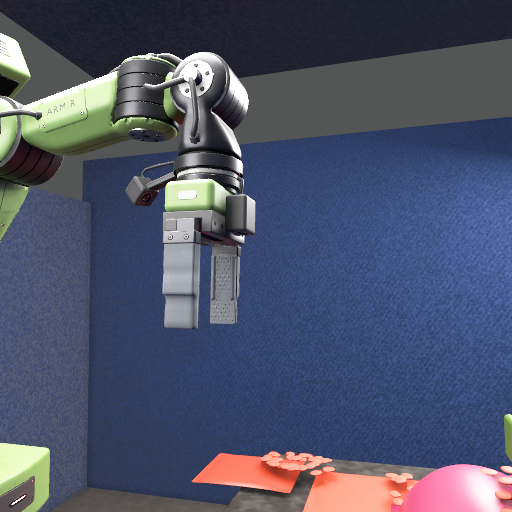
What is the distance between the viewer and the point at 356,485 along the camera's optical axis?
120.3 centimetres

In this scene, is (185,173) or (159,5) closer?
(185,173)

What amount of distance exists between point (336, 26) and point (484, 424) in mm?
2325

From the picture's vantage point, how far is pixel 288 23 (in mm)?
2625

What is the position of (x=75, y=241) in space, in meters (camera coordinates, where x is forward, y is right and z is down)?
(2.921, -1.152, -0.093)

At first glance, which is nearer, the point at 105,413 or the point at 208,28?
the point at 208,28

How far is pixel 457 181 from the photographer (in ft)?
8.039

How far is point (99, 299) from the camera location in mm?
3020

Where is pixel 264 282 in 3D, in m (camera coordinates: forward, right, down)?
(2.713, 0.050, 0.157)

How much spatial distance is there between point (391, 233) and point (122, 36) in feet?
6.442

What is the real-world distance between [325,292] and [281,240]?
0.398 metres

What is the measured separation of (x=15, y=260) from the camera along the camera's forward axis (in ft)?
8.029

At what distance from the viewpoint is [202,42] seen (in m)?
2.817

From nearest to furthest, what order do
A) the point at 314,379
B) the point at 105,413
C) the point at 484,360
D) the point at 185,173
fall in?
the point at 185,173 < the point at 484,360 < the point at 314,379 < the point at 105,413

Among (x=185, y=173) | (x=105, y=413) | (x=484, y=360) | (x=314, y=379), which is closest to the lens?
(x=185, y=173)

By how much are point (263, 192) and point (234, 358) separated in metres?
1.009

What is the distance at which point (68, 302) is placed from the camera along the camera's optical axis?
2840 millimetres

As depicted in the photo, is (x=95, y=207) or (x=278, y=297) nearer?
(x=278, y=297)

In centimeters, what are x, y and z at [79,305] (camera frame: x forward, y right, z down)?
(294.0, -113.3, 31.8)

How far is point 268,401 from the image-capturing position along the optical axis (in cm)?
266.0

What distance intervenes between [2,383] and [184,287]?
94.19 inches

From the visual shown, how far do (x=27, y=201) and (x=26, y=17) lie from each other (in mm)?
1021

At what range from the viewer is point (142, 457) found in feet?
9.382
